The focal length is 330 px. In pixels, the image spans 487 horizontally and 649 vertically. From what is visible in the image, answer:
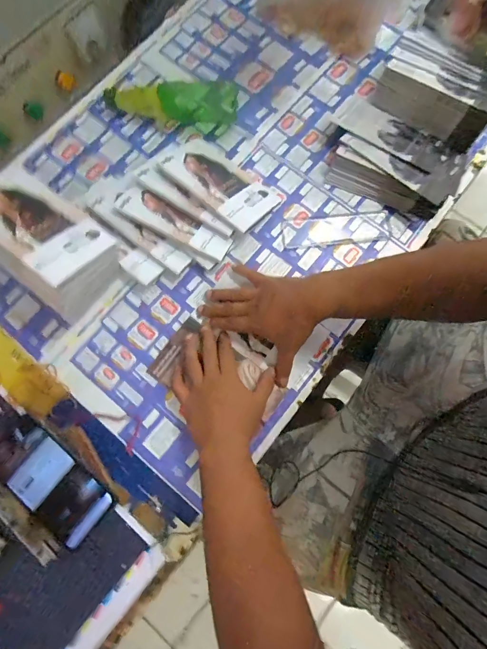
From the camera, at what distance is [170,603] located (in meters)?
1.089

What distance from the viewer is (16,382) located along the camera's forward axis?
46.2cm

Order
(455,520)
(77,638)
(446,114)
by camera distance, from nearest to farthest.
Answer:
(455,520)
(77,638)
(446,114)

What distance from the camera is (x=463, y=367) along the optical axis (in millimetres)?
440

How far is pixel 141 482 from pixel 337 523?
10.03 inches

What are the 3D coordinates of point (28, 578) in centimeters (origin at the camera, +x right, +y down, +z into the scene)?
(-26.9, 31.8, 41.6)

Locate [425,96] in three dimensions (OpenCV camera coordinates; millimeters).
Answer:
(283, -354, 517)

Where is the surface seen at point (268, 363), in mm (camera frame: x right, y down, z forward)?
(36, 55, 470)

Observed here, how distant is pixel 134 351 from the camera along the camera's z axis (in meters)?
0.476

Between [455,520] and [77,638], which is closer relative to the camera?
[455,520]

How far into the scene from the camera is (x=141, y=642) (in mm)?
1019

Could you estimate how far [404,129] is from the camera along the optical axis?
0.536 meters

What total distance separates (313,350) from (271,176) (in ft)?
0.948

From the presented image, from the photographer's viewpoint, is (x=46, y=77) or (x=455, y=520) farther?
(x=46, y=77)

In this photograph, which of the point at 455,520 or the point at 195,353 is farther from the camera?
the point at 195,353

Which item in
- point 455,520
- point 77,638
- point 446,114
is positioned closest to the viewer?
point 455,520

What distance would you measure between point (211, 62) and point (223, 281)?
1.356 ft

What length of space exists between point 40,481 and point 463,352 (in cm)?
55.4

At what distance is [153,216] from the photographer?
48.9 centimetres

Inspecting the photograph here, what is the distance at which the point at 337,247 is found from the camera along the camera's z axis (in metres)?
0.510

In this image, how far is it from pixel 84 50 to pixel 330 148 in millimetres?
463

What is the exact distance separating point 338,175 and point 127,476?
53.8 cm

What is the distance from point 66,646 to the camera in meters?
0.397
